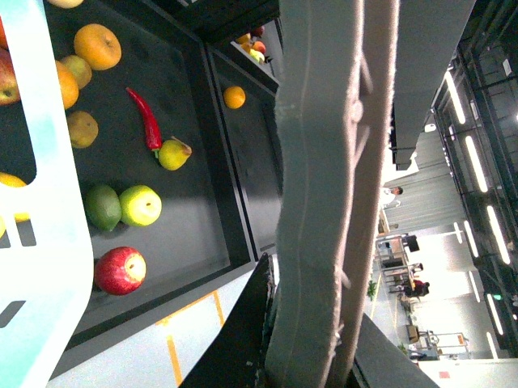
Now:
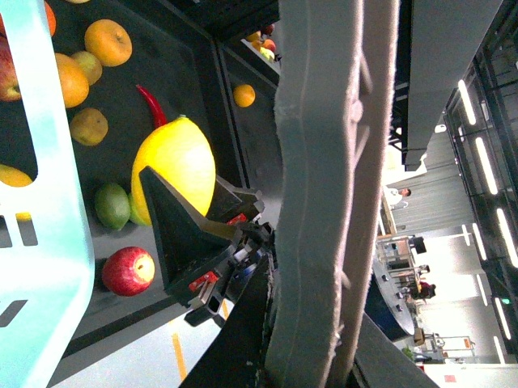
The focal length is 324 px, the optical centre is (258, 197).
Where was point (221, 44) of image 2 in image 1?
[210, 47]
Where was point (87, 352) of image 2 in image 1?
[79, 350]
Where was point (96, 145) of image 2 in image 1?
[86, 147]
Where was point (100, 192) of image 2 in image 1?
[91, 194]
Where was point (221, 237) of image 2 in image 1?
moved
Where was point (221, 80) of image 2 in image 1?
[211, 82]
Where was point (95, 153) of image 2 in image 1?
[85, 156]
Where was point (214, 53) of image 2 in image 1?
[204, 56]
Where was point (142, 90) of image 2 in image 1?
[132, 93]
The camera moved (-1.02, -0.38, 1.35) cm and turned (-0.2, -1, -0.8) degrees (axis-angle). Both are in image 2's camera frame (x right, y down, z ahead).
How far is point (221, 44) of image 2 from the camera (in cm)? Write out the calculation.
Same point in image 1: (210, 47)
Lens distortion: small
Without the rotation = (210, 47) rotated by (0.2, 1, 0.8) degrees = (218, 45)
Disparity in x = 218 − 221 = -3 px, too small to triangulate
Depth ≈ 106.7 cm
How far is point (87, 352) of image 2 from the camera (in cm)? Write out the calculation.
Same point in image 1: (79, 350)
Lens distortion: small
Without the rotation = (79, 350) rotated by (0.2, 1, 0.8) degrees = (85, 345)
Disparity in y = 345 − 352 = -7 px, too small to triangulate
Depth ≈ 41.9 cm
